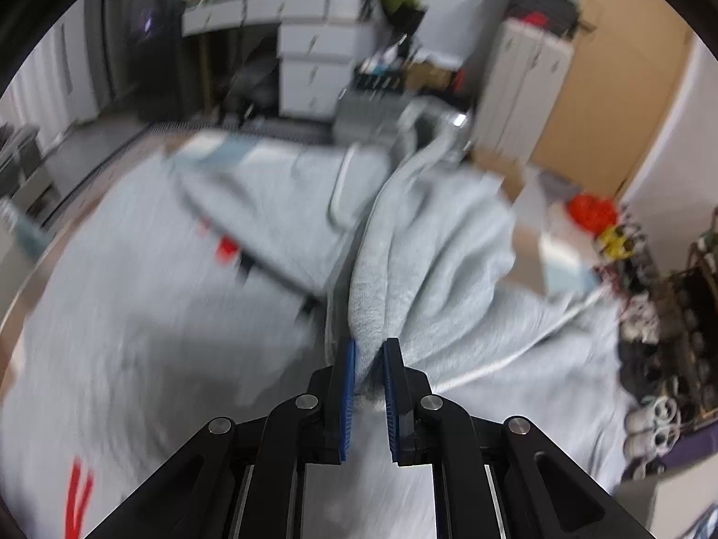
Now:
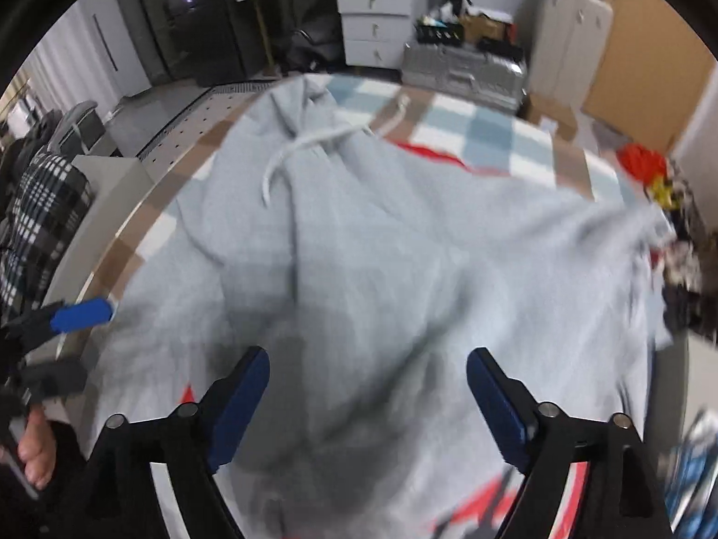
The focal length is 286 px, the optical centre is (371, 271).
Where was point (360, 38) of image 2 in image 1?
[297, 83]
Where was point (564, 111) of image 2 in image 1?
[511, 164]
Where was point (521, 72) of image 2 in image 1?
[465, 123]
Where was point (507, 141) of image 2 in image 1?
hidden
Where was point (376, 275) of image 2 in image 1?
hidden
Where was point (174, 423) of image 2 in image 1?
on the gripper
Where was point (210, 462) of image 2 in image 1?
on the gripper
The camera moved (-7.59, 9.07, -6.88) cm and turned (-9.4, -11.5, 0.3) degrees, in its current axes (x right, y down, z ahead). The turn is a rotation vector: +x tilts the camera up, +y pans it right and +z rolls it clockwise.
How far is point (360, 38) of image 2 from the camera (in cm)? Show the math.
Match in image 1: (297, 83)
Lens distortion: too large to triangulate
Depth by eye ≈ 93.6 cm
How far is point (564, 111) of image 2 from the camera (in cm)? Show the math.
Match in image 1: (511, 164)
Lens distortion: too large to triangulate
Depth by eye ≈ 82.2 cm
